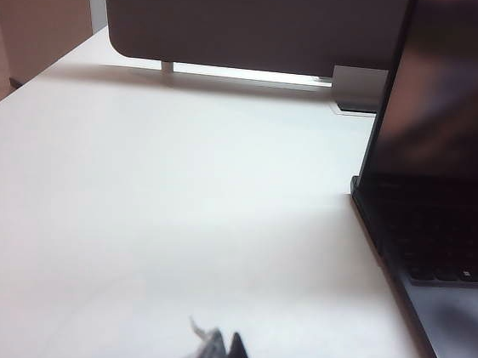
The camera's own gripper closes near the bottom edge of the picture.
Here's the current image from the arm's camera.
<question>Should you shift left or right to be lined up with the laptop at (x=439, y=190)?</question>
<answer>right</answer>
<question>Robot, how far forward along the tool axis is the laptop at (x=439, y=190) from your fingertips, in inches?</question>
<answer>11.7</answer>
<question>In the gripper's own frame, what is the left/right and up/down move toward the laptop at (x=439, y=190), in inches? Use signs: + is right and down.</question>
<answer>7.6, 4.7</answer>
